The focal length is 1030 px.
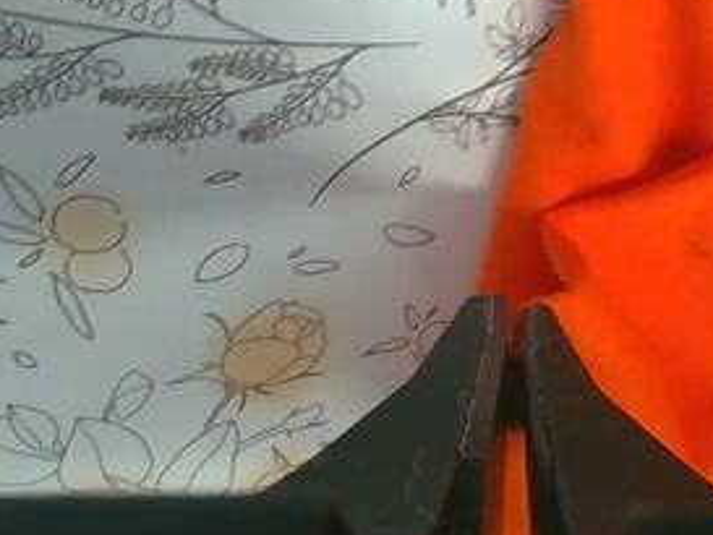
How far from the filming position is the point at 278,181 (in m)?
0.166

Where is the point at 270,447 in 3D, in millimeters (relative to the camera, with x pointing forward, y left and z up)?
(194, 15, -33)

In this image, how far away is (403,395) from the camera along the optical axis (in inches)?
4.12

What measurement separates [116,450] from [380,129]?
2.86 inches

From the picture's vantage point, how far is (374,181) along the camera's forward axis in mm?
169

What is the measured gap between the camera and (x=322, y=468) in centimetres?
8.8

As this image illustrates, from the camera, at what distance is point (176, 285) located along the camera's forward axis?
17.2 cm

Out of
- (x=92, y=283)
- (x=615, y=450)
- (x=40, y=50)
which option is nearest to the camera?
(x=615, y=450)

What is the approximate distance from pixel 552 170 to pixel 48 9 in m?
0.079

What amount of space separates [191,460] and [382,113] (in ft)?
0.238

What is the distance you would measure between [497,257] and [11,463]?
8.8cm

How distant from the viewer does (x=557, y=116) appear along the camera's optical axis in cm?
16.0

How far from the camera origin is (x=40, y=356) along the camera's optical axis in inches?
6.83

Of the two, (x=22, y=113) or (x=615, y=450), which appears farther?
(x=22, y=113)

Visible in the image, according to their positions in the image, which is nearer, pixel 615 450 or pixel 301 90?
pixel 615 450

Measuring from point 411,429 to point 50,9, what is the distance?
8.5 cm

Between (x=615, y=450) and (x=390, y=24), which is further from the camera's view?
(x=390, y=24)

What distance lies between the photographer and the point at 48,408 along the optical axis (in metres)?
0.179

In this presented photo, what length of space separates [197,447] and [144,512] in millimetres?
157

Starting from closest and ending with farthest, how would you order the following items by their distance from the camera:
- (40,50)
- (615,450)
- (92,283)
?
1. (615,450)
2. (40,50)
3. (92,283)

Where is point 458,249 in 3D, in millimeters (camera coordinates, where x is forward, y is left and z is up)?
(179, -18, 3)

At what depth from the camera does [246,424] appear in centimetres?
18.9

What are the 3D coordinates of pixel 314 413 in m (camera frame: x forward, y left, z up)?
(0.192, 0.007, -0.026)
